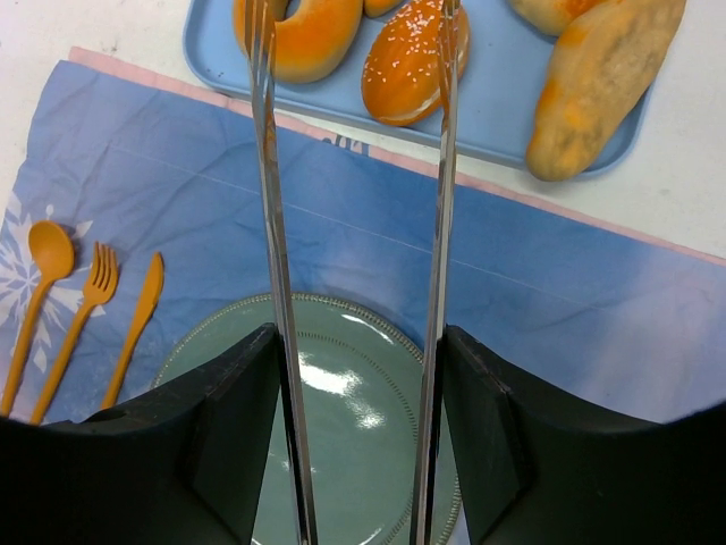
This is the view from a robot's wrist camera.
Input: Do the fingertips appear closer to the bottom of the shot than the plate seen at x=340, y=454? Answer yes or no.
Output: No.
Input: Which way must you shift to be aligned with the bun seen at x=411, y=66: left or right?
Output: right
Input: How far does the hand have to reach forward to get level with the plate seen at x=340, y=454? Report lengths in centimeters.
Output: 2.2
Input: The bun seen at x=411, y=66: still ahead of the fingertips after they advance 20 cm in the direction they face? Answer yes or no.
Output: No.
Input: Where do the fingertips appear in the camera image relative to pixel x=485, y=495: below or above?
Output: Above.
